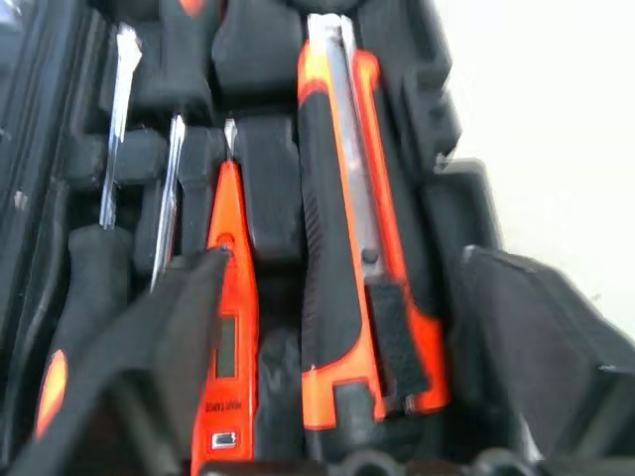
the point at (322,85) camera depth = 135 mm
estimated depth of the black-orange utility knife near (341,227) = 113 mm
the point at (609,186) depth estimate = 143 mm
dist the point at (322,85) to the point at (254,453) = 115 mm
